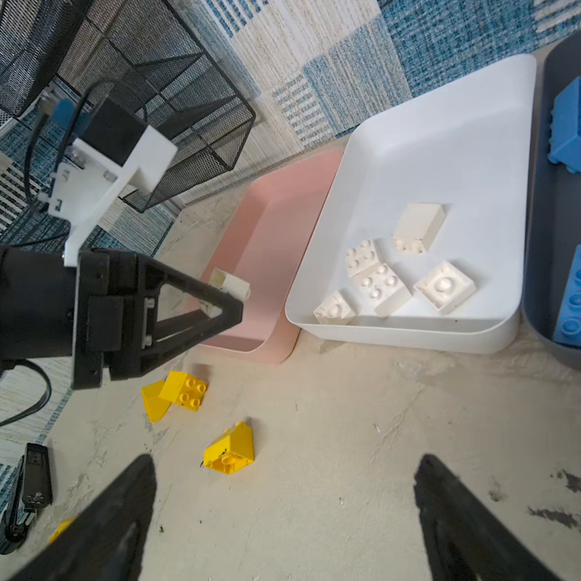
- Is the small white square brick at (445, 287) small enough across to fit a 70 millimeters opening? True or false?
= True
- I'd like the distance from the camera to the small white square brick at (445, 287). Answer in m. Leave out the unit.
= 0.254
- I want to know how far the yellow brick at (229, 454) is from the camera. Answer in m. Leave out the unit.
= 0.279
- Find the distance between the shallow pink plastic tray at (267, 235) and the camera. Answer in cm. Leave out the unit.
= 48.3
